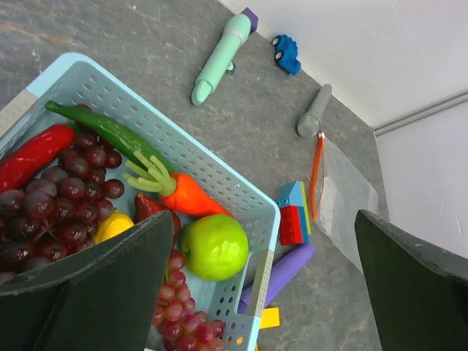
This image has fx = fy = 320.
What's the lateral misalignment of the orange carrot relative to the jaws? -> 8.2cm left.
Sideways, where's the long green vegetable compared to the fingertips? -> 15.1cm left.
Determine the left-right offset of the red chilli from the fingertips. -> 21.1cm left.
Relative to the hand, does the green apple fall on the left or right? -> Left.
